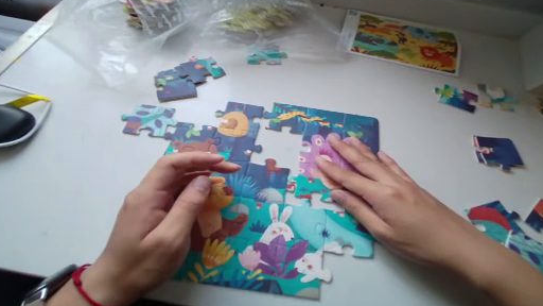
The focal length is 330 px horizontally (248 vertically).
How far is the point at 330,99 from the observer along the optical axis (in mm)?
412

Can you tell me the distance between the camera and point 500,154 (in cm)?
40.8

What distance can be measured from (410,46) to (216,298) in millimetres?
459

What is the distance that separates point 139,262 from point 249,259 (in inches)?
4.24

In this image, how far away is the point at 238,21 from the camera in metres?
0.407

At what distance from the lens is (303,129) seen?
0.391 meters

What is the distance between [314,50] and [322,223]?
283mm

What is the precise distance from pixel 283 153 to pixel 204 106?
0.119m

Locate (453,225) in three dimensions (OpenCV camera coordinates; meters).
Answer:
(0.149, 0.074, 0.299)

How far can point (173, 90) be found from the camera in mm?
385

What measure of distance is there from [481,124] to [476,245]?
0.219 metres

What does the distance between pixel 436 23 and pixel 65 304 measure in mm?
609

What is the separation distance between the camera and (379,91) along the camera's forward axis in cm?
42.8

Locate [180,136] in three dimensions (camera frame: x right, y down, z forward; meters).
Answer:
(-0.101, -0.026, 0.369)

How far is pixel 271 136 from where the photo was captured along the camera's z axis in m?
0.383

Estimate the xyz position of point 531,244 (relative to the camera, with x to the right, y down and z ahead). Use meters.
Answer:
(0.259, 0.115, 0.371)

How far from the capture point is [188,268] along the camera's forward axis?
32.4cm

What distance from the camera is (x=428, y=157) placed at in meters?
0.398
